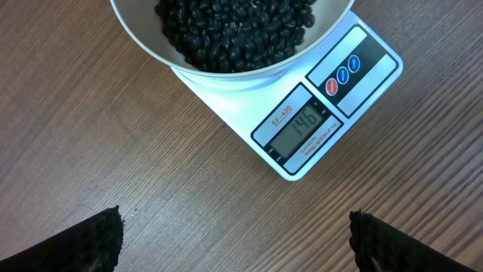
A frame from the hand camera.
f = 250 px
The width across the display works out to 21 mm.
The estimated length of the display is 51 mm.
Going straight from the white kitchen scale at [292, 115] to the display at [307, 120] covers 14 mm.
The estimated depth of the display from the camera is 223 mm.
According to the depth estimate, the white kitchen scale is 222 mm from the camera.
